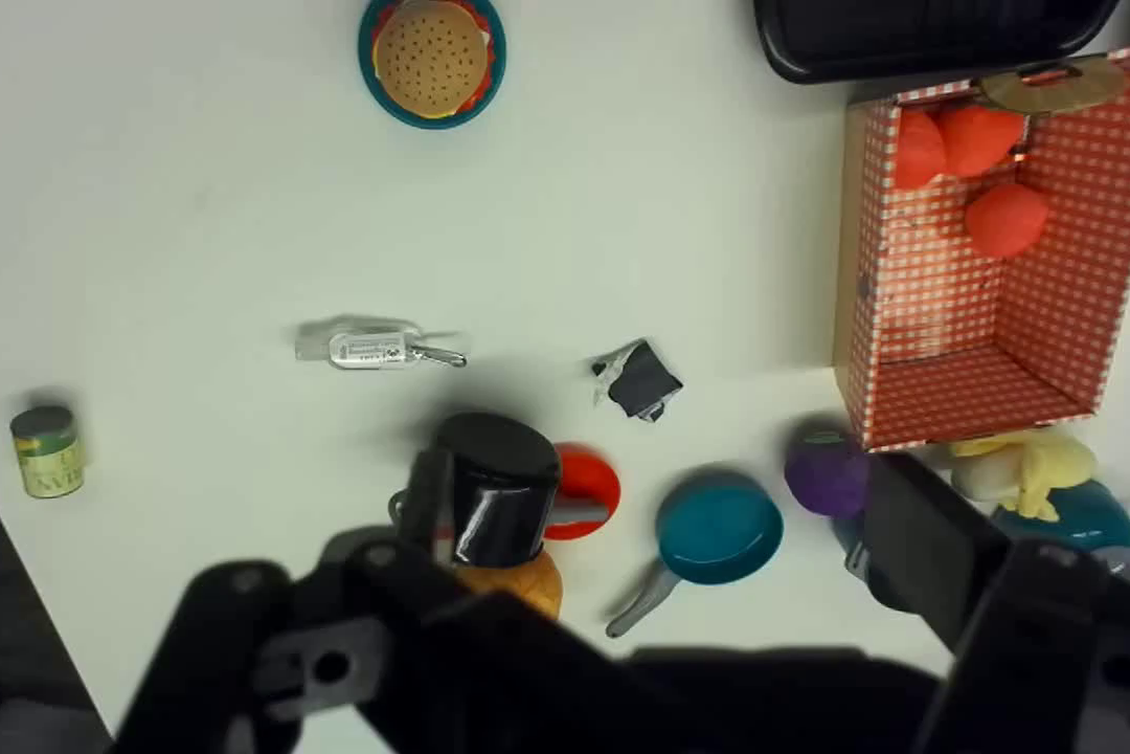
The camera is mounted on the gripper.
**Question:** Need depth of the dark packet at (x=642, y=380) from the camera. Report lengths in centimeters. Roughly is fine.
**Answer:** Roughly 65 centimeters.

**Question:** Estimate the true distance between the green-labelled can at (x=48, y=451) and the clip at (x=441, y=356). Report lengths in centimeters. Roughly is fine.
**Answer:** My estimate is 31 centimeters.

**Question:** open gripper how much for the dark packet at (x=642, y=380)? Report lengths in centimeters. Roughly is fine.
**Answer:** Roughly 6 centimeters.

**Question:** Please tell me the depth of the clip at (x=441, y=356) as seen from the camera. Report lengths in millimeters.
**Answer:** Somewhere near 630 millimeters.

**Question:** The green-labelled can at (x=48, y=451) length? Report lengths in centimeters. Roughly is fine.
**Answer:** Estimated 8 centimeters.

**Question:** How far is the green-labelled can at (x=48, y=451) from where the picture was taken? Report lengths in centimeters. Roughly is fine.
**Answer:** That's 59 centimeters.

